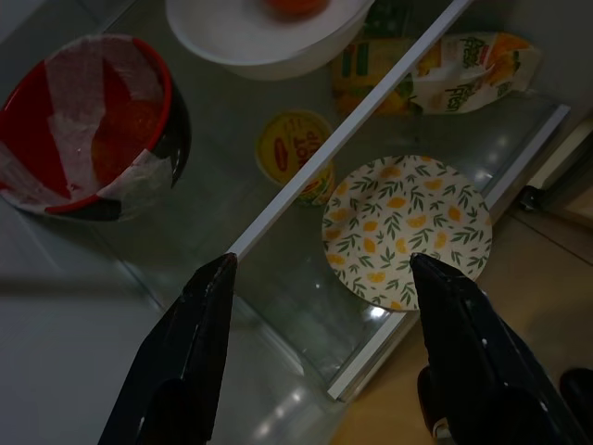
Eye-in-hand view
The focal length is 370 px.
1. Between the white bowl near column 264, row 27 and the point at column 441, row 312, which is at greater depth?
the white bowl near column 264, row 27
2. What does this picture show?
A dim view of the inside of what looks like a fridge, with bowls, a yellow tub, a food packet and a round patterned item on its shelves, and two dark gripper fingers in front.
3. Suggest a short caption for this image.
Gripper reaching into a dim fridge
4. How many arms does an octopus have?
An octopus has eight arms.
5. Checking: how far is the white bowl near column 264, row 27 from the yellow tub near column 296, row 148?
approx. 10.9 cm
6. Depth estimate for the point at column 324, row 154, please.
approx. 20.8 cm
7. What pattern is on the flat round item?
It has orange-yellow fruits and green leaves on a pale background.
